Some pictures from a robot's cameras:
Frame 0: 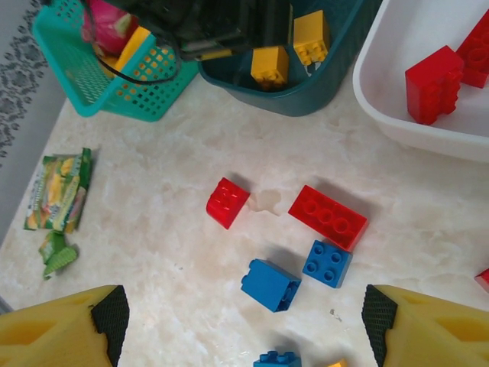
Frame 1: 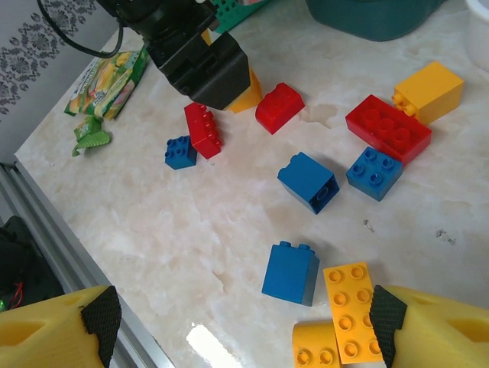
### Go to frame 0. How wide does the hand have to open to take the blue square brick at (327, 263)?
3.4 cm

